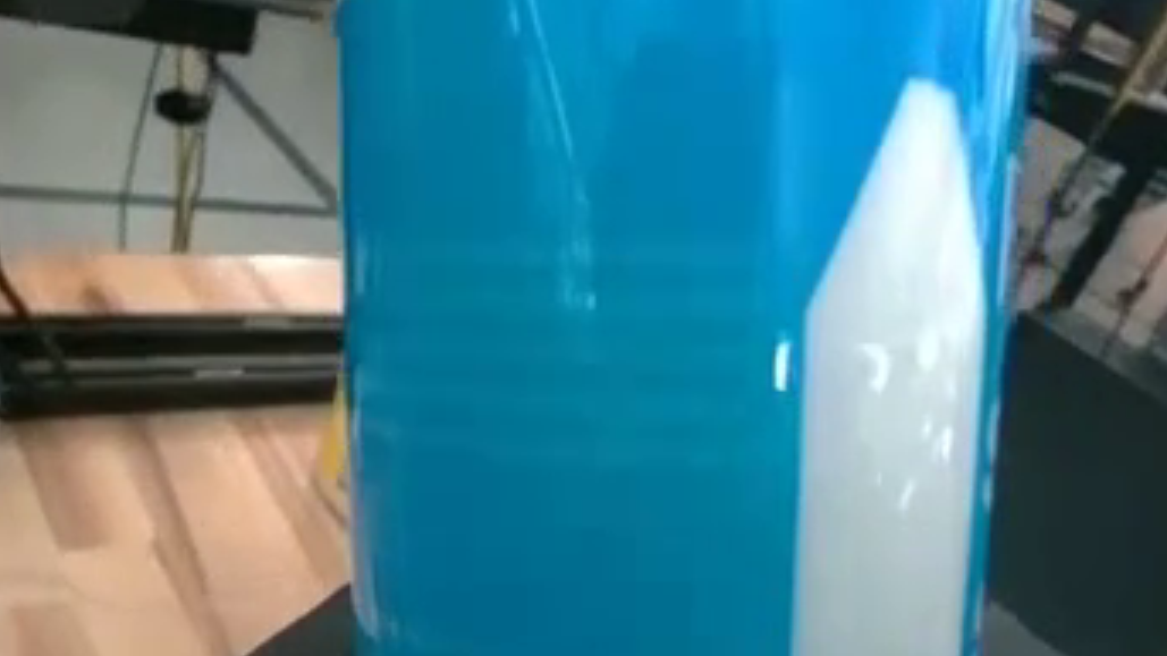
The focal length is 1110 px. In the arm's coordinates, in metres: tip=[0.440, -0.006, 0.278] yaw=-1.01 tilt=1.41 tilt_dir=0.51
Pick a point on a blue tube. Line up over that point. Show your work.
Blue tube: at (668, 467)
Spot straight below the gripper: below the picture
Offset right in the picture ≈ -0.011 m
Offset up in the picture ≈ -0.025 m (measured parallel to the ground, though from here the point appears above the landing spot)
Picture right, in the arm's axes = (cos(yaw), sin(yaw)) = (cos(-1.01), sin(-1.01)) = (0.532, -0.847)
Picture up, in the arm's axes = (-sin(yaw), cos(yaw)) = (0.847, 0.532)
Move = offset right × picture right + offset up × picture up = -0.011 × (0.532, -0.847) + (-0.025) × (0.847, 0.532) = (-0.027, -0.004) m
Target = tip + move = (0.440, -0.006) + (-0.027, -0.004) = (0.413, -0.010) m
Distance to move = √((-0.027)² + (-0.004)²) = 0.027 m
Lined up already (within 0.02 m)? 0.027 ≥ 0.02, so no
